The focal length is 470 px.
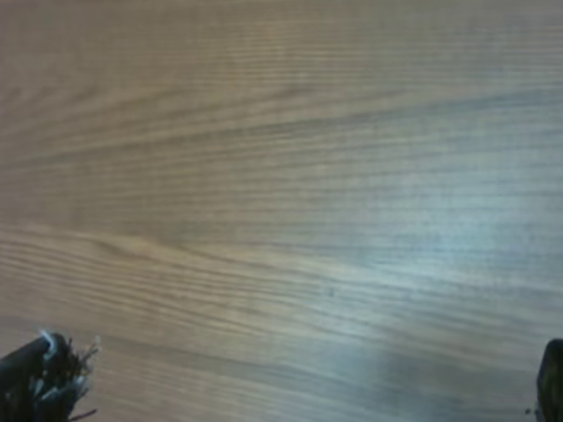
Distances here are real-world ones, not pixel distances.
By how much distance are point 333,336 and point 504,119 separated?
17.5 centimetres

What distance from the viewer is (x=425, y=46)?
1.008 feet

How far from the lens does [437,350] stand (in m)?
0.276

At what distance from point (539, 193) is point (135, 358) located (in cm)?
29.2

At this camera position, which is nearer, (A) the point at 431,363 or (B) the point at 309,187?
(A) the point at 431,363

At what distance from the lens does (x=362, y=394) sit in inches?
11.32

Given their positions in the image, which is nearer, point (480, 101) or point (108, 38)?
point (480, 101)

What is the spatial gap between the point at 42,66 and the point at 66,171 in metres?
0.106

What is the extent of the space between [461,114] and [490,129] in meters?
0.021

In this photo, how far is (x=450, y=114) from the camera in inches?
11.59

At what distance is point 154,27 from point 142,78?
0.146ft

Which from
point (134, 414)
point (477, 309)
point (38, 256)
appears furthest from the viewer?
point (38, 256)

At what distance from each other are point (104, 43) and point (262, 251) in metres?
0.234

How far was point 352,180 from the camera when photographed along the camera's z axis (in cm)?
31.0

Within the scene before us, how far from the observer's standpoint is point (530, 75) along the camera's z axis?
28.1 cm

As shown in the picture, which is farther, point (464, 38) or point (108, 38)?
point (108, 38)

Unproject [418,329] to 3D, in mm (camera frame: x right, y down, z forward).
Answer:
(84, 72, 282)

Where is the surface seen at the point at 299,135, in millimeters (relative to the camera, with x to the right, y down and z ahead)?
(13, -53, 328)

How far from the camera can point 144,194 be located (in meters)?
0.364

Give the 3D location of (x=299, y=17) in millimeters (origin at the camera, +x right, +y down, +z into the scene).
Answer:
(14, -145, 343)

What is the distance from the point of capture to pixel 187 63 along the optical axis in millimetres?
370

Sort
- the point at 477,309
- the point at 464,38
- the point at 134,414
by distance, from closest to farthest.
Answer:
the point at 477,309, the point at 464,38, the point at 134,414

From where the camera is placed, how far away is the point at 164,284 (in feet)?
1.132
